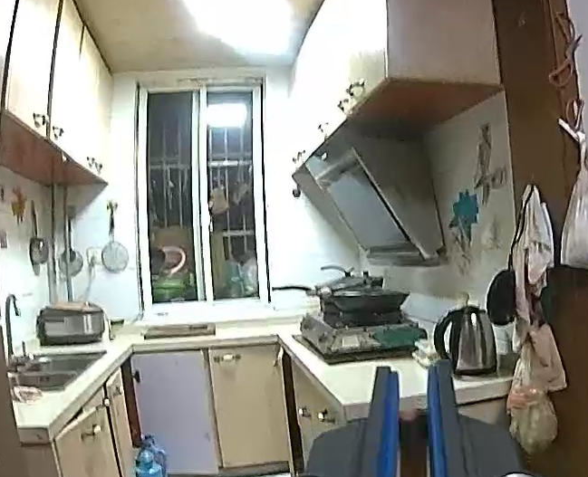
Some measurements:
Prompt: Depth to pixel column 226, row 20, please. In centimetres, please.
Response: 259.2

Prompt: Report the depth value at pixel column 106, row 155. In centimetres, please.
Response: 301.4

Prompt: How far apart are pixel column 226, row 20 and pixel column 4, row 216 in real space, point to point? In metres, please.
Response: 1.407

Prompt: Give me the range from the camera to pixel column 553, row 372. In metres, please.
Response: 1.254

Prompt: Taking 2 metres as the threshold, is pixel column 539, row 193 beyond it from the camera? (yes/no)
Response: No.

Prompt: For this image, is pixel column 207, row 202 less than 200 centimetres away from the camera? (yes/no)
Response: No.

